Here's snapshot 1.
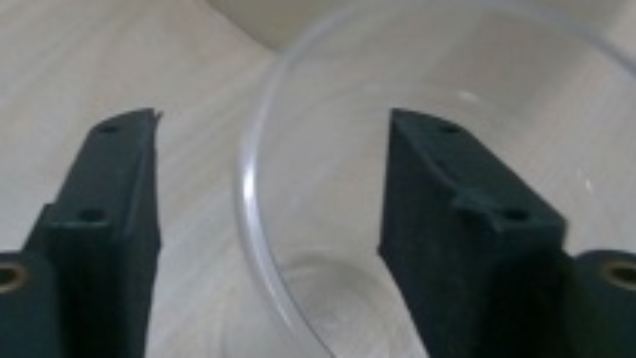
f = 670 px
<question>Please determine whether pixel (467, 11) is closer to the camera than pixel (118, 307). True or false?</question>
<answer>False.</answer>
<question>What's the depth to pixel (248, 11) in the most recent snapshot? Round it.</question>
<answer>20 centimetres.</answer>
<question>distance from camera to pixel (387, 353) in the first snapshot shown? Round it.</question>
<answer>18 centimetres.</answer>
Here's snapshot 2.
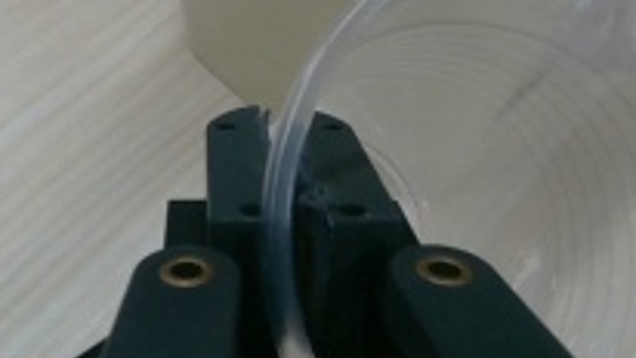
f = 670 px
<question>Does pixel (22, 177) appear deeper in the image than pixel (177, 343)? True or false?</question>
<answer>True.</answer>
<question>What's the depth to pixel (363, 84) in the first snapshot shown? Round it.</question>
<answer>21 centimetres.</answer>
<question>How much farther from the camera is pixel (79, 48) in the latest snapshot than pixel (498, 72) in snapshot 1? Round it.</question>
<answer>7 centimetres.</answer>
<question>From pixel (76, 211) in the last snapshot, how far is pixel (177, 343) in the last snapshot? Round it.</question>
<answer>21 centimetres.</answer>
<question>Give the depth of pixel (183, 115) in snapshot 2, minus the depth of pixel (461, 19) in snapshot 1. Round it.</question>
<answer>5 centimetres.</answer>
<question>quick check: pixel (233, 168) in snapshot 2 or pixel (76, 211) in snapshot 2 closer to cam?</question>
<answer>Pixel (233, 168) in snapshot 2.</answer>
